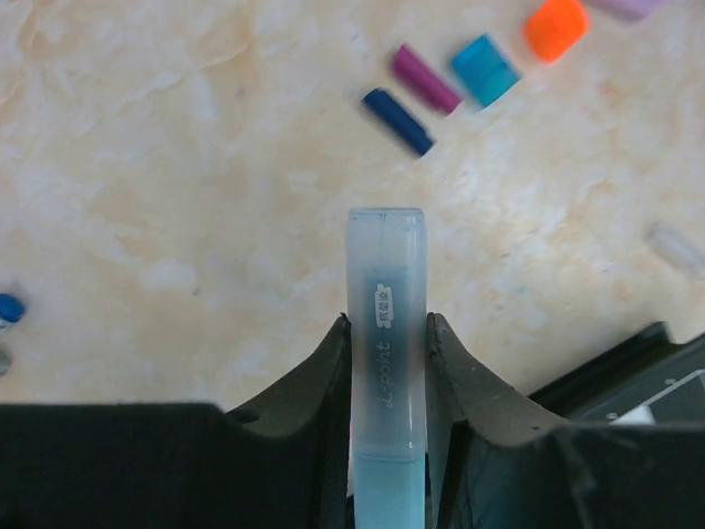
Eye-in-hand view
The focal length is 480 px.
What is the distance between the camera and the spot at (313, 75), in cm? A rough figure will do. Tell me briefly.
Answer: Its depth is about 25 cm.
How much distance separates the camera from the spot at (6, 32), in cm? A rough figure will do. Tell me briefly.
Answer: Roughly 24 cm from the viewpoint.
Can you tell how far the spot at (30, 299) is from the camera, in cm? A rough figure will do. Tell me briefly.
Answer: The camera is 24 cm from the spot at (30, 299).
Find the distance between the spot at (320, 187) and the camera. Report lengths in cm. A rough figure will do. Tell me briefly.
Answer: 25 cm or so.
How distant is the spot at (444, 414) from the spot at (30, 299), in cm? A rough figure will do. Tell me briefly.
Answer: About 22 cm apart.
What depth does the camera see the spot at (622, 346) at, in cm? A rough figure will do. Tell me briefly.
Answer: Looks like 25 cm.
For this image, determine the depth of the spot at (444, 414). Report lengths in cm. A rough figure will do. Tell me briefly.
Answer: Estimated at 9 cm.
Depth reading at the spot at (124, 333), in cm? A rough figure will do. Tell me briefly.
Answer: Roughly 24 cm.
